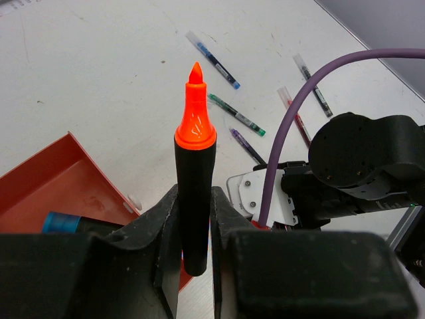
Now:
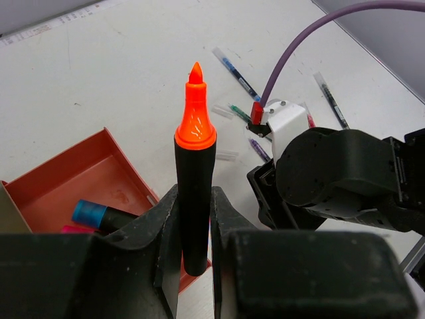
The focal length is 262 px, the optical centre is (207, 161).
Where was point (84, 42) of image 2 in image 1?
[42, 30]
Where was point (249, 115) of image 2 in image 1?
[228, 103]
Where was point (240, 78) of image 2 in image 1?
[216, 63]
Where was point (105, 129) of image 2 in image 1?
[69, 133]
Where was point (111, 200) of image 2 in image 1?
[84, 209]
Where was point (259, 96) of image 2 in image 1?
[237, 83]
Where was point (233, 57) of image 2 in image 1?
[208, 41]
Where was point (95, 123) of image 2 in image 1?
[61, 123]
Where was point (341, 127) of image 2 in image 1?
[323, 111]
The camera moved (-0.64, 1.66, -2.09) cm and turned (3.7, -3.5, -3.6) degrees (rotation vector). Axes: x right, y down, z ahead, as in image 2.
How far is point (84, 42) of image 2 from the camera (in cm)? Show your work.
In image 1: (42, 30)
Lens distortion: small
Corrected for the turn = (42, 30) rotated by (-3.7, 3.5, 3.6) degrees = (75, 46)
Parallax in x = 75 - 84 = -9 px, too small to triangulate
Depth by eye ≈ 48.1 cm
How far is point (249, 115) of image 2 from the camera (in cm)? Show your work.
In image 1: (228, 103)
Lens distortion: small
Corrected for the turn = (228, 103) rotated by (-3.7, 3.5, 3.6) degrees = (247, 122)
Parallax in y = 122 - 115 = 7 px, too small to triangulate
Depth by eye ≈ 47.8 cm
